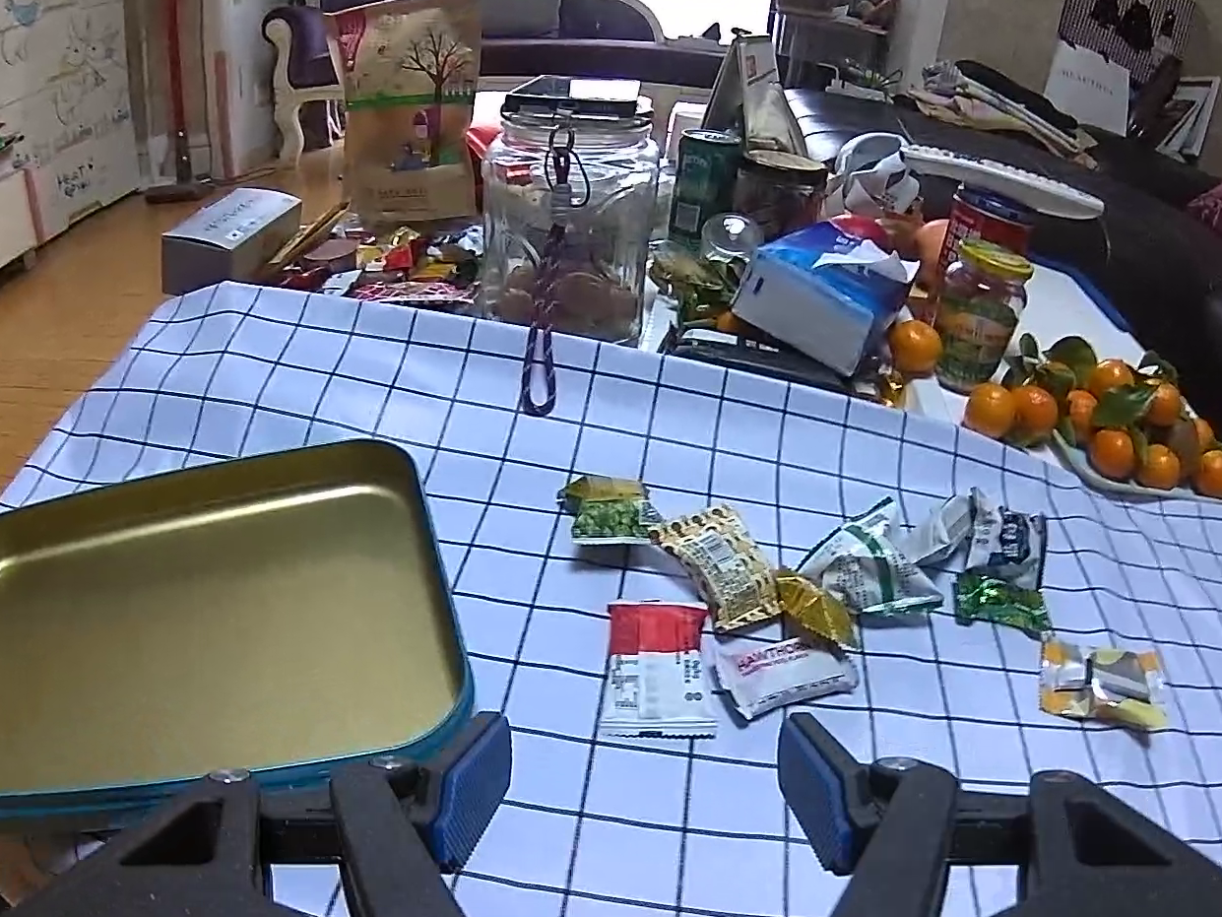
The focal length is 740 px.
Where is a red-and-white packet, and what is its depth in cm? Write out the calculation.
Pixel: (652, 694)
Opposite edges: (607, 668), (704, 669)
Apparent span = sqrt((704 - 607)^2 + (669 - 668)^2) = 97 px
Physical span: about 4.3 cm
Distance = focal length * physical span / apparent span = 740 * 4.3 / 97 = 32.8 cm
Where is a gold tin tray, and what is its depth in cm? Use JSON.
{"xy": [121, 641], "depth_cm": 29.7}
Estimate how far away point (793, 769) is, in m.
0.124
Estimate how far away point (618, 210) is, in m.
0.439
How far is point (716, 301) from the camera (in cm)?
53.4
